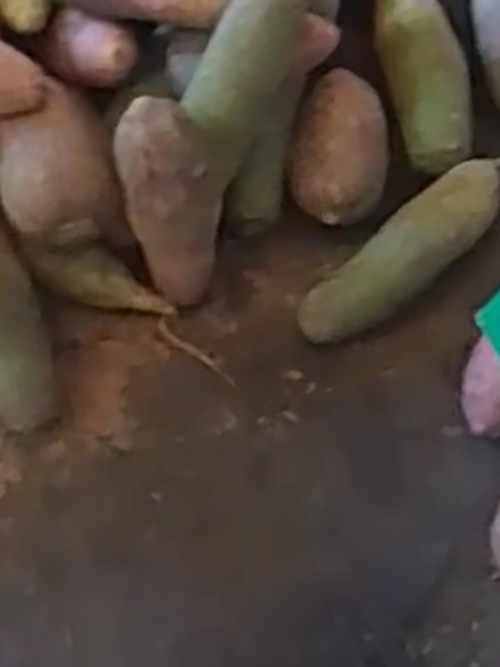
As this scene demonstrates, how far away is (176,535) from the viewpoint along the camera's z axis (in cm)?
75.7

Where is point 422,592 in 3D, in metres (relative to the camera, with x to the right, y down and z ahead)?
(0.112, 0.168, 0.733)

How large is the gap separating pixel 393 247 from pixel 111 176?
202 millimetres

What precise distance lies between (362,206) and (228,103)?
0.421 ft

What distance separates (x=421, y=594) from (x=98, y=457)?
0.233 meters

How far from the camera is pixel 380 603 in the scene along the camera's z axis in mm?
733

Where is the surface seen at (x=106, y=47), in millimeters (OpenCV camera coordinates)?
(-101, -202, 801)

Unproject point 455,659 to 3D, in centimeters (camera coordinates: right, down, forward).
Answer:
(13.1, 20.7, 71.9)

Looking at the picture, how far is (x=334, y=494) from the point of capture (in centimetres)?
76.4

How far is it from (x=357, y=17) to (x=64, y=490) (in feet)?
1.494

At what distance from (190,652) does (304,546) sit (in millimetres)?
99

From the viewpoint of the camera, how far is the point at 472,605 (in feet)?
2.396

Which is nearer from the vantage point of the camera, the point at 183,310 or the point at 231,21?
the point at 231,21

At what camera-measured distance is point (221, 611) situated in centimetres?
73.6

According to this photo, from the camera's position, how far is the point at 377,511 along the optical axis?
2.485 ft

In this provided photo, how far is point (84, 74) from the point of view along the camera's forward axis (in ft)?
2.672

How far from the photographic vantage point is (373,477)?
2.523 ft

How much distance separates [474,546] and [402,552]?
47 mm

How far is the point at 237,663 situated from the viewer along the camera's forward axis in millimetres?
725
